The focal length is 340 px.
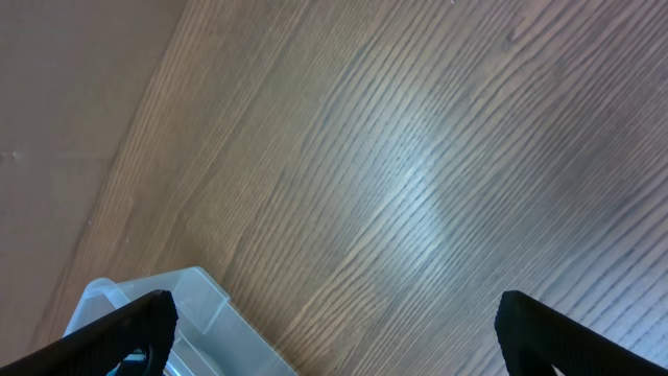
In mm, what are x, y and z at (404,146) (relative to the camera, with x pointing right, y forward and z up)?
(77, 354, 42)

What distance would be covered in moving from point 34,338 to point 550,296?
2.806 feet

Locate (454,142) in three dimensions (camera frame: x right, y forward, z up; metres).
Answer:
(0.122, 0.335, 0.044)

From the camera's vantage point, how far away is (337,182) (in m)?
0.385

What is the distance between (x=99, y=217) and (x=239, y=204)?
0.282 m

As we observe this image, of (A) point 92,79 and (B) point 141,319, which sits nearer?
(B) point 141,319

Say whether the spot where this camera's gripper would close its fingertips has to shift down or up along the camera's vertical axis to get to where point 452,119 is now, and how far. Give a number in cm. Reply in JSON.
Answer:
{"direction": "up", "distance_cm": 10.1}

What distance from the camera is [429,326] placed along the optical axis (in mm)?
355

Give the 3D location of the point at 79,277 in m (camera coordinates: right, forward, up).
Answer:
(-0.433, 0.578, -0.156)

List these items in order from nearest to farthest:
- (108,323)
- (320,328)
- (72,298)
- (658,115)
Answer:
(108,323) → (658,115) → (320,328) → (72,298)

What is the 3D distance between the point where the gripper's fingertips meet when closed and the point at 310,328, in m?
0.344

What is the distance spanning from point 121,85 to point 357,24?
13.13 inches

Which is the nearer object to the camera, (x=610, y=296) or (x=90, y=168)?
(x=610, y=296)

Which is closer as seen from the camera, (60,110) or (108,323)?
(108,323)

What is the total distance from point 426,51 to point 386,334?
303mm

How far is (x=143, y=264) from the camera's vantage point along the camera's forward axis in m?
0.514

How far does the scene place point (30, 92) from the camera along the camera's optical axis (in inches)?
15.32

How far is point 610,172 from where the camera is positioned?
0.946 ft

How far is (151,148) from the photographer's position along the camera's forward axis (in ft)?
1.618

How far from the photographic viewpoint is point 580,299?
302 mm

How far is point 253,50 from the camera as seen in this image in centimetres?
41.7

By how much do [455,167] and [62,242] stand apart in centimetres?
61.9

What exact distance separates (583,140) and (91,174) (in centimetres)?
63.2

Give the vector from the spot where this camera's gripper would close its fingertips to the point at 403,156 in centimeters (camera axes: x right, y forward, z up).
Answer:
(7.6, 26.0, 6.7)

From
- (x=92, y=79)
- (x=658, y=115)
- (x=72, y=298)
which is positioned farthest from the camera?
(x=72, y=298)

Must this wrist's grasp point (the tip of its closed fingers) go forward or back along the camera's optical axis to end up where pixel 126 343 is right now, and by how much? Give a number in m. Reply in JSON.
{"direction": "back", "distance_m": 0.017}

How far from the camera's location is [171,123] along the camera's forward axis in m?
0.476
